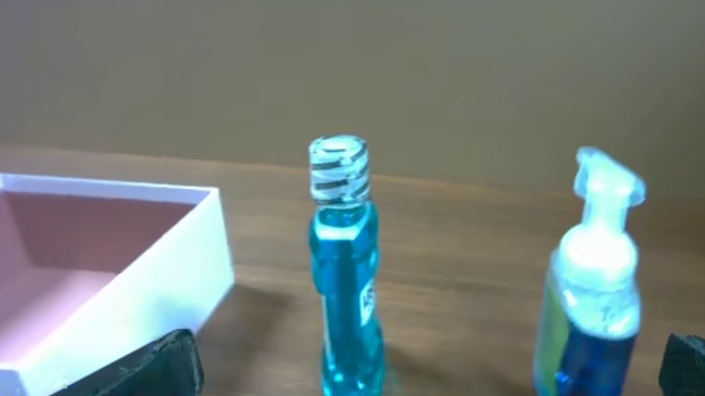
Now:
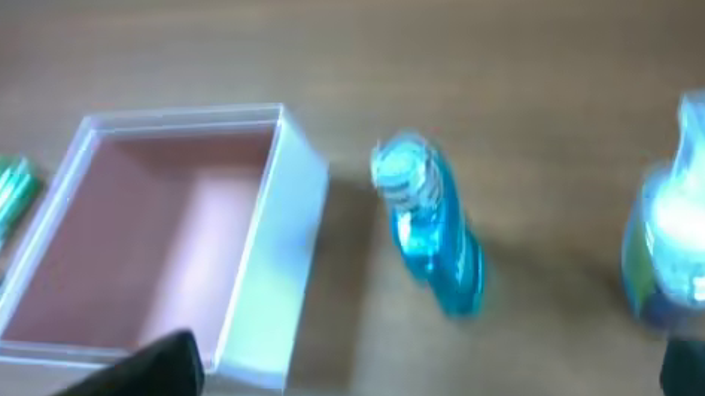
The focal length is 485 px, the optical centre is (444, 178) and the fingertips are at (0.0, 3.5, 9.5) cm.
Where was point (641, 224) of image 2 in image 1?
[553, 278]
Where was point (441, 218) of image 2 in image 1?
[362, 220]
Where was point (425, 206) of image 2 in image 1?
[351, 192]
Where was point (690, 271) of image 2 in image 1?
[600, 302]
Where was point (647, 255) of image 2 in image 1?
[559, 305]
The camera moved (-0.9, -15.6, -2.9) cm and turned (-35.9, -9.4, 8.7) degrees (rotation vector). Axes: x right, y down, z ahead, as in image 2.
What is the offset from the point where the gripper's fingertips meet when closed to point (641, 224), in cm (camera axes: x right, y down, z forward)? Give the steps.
In image 1: (553, 278)
Lens distortion: small
Corrected for the turn = (553, 278) rotated by (35.9, 9.4, -8.7) degrees = (647, -72)
Disparity in y = -72 - 224 = -296 px
Pixels from centre = -72 - 178 = -250 px
Depth = (focal length × move down - pixels from centre × move ahead) / disparity = (485 × (-15.6) - (-250) × (-2.9)) / (-296) = (-7566 - 725) / (-296) = -8291 / (-296) = 28.0 cm
Right of the camera = (x - centre x) × depth / focal length = (641 - 444) × 28.0 / 485 = 11.4 cm
Down from the camera = (y - centre y) × depth / focal length = (224 - 178) × 28.0 / 485 = 2.7 cm
Offset = (right, down, depth) - fingertips = (11.4, 2.7, 28.0) - (0.0, 3.5, 9.5) = (11.4, -0.8, 18.5) cm
If I closed now, would that point be between the fingertips? no
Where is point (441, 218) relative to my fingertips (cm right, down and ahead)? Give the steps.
In image 1: (362, 220)
Lens distortion: small
Corrected for the turn = (362, 220) rotated by (35.9, 9.4, -8.7) degrees = (421, -102)
Disparity in y = -102 - 218 = -320 px
Pixels from centre = -102 - 178 = -280 px
Depth = (focal length × move down - pixels from centre × move ahead) / disparity = (485 × (-15.6) - (-280) × (-2.9)) / (-320) = (-7566 - 812) / (-320) = -8378 / (-320) = 26.2 cm
Right of the camera = (x - centre x) × depth / focal length = (441 - 444) × 26.2 / 485 = -0.2 cm
Down from the camera = (y - centre y) × depth / focal length = (218 - 178) × 26.2 / 485 = 2.2 cm
Offset = (right, down, depth) - fingertips = (-0.2, 2.2, 26.2) - (0.0, 3.5, 9.5) = (-0.2, -1.3, 16.7) cm
If I closed now, would that point be between the fingertips? no
